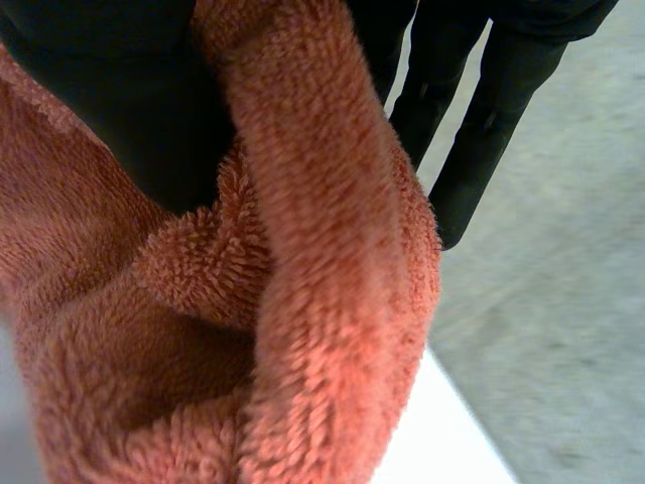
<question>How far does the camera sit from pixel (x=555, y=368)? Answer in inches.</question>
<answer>approx. 20.9 inches</answer>
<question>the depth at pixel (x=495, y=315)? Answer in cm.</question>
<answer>approx. 58.9 centimeters</answer>
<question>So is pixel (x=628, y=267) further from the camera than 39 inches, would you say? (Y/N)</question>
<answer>N</answer>
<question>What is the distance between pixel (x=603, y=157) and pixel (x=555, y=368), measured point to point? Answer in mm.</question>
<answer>approx. 310 millimeters</answer>
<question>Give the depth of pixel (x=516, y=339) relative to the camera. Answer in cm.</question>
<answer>approx. 56.5 centimeters</answer>
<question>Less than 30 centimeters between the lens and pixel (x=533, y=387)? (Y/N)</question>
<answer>N</answer>
